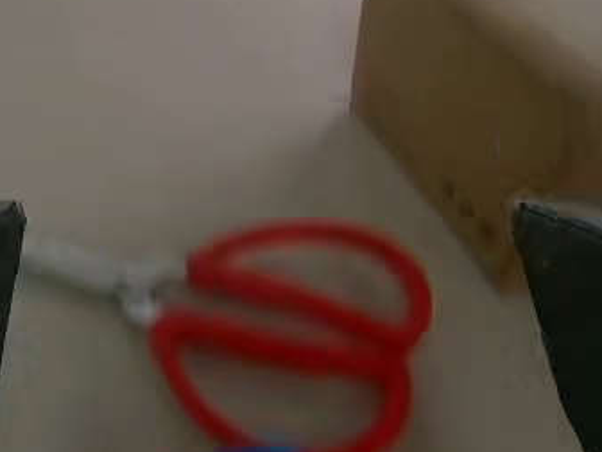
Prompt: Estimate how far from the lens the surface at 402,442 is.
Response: I'd estimate 21.5 centimeters.

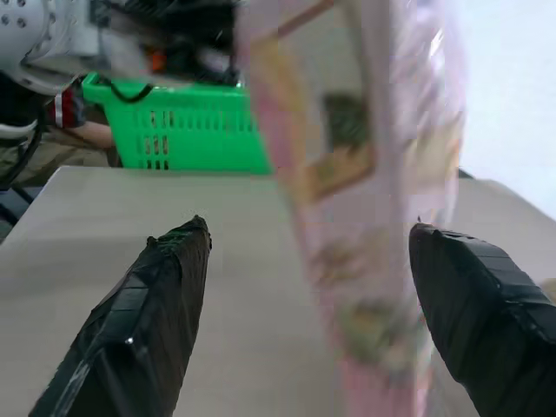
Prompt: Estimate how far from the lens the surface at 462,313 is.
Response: I'd estimate 7.1 centimeters.

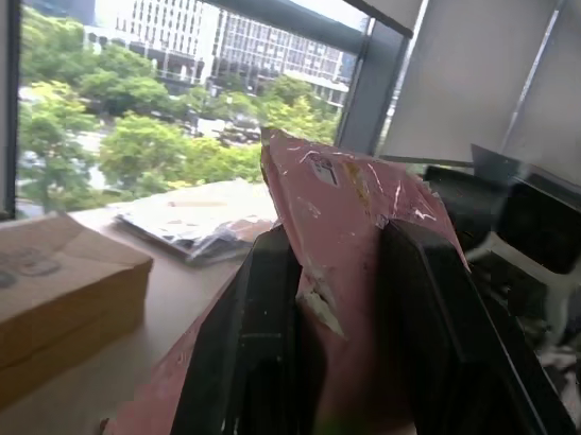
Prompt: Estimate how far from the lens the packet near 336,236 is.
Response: I'd estimate 7.9 centimeters.

